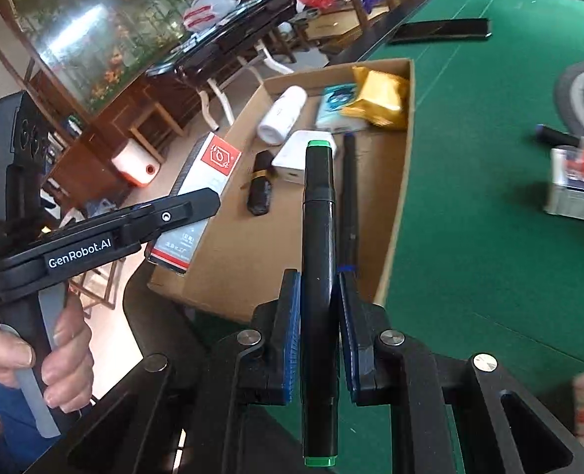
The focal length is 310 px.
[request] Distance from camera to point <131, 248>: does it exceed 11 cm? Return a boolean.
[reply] True
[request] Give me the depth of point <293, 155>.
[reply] Looks like 27.5 cm.
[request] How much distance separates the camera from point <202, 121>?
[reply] Roughly 247.3 cm.
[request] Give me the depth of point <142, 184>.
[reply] It's about 237.6 cm away.
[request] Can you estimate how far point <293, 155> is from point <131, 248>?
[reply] I'd say 17.8 cm.
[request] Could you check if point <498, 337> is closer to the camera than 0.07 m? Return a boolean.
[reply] False
